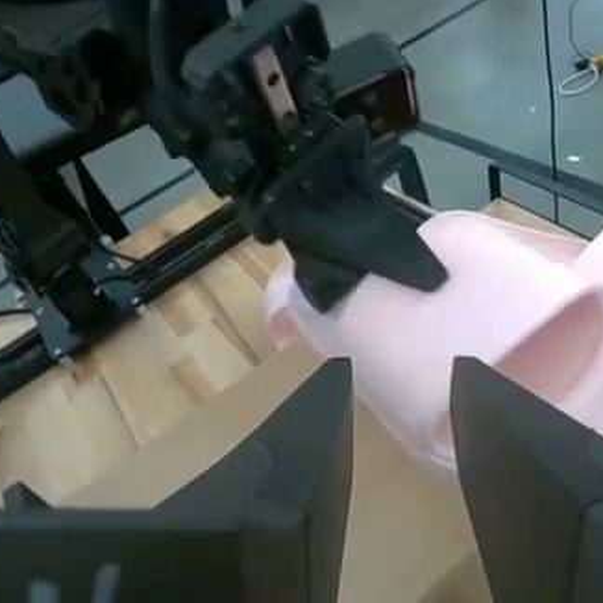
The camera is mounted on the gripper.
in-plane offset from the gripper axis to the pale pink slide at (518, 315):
right by 5 cm / down by 4 cm
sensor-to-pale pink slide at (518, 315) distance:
22 cm
